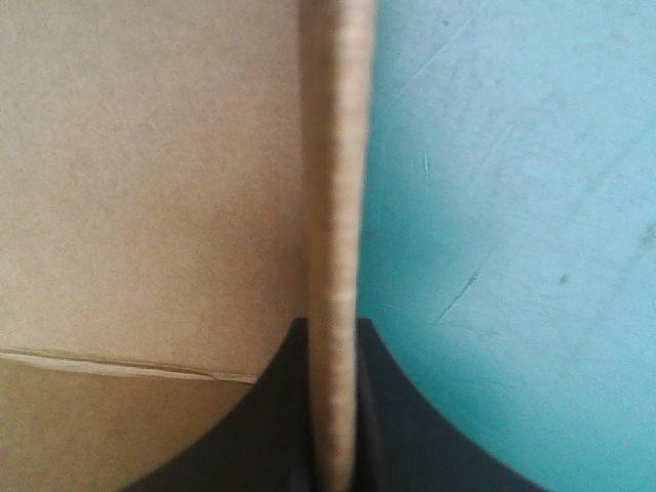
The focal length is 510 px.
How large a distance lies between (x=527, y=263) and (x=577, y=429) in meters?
0.078

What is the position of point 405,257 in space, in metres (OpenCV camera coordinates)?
(0.034, 0.016, 0.220)

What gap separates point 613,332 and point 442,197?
91mm

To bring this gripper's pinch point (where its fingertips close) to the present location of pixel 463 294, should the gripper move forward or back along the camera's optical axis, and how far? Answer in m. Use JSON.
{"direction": "forward", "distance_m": 0.097}

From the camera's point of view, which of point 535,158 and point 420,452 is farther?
point 535,158

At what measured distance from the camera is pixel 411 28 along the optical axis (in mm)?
201

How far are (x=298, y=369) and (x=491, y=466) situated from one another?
3.8 cm

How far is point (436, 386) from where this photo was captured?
0.228 m

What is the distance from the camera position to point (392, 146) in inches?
8.31

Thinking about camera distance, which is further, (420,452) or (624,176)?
(624,176)

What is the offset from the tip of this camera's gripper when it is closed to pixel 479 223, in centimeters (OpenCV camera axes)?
(6.3, -3.1, 9.1)

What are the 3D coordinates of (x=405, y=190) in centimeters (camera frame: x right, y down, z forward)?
(3.3, -1.4, 21.4)

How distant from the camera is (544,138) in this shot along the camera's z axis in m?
0.203

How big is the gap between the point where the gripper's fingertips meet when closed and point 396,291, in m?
0.105

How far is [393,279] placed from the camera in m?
0.222

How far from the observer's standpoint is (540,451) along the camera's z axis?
227 millimetres

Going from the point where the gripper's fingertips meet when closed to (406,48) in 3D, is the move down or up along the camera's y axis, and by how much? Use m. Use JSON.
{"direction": "up", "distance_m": 0.101}

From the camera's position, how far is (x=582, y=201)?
207mm

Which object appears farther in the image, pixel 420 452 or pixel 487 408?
pixel 487 408

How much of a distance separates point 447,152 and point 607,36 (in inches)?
2.82

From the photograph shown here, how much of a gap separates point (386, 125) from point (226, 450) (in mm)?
163

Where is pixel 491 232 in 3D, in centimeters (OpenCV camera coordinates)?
(6.9, 0.4, 21.3)

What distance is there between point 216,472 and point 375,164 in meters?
0.164

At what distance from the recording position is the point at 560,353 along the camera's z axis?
0.717 ft

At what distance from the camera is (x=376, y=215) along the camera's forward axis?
0.218 meters
